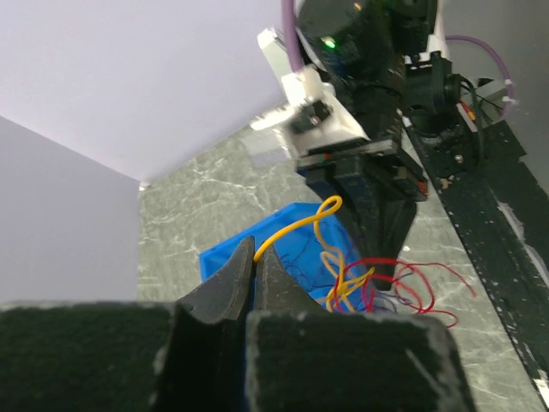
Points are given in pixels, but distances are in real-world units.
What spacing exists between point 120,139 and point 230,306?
0.873 metres

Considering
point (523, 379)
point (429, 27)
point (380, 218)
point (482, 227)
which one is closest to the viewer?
point (380, 218)

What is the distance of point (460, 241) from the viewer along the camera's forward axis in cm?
47.6

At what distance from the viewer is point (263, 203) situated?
70.1cm

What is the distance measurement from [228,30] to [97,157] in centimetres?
48.6

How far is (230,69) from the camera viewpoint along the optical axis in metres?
0.730

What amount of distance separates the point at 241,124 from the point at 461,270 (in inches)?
24.09

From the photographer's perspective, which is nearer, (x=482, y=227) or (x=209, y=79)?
(x=482, y=227)

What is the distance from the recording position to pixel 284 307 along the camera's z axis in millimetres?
78

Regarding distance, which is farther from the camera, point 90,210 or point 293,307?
point 90,210

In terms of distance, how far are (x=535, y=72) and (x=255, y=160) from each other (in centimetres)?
50.8

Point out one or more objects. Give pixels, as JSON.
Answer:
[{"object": "yellow cable", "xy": [287, 228]}]

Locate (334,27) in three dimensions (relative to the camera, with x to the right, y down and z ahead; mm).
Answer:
(41, -122, 225)

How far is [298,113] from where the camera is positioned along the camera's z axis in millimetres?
207

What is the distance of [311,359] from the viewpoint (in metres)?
0.031

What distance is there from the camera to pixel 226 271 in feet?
0.341

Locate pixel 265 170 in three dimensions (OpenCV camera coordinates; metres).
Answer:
(-0.017, -0.082, 0.730)

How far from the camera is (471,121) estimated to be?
0.516 m
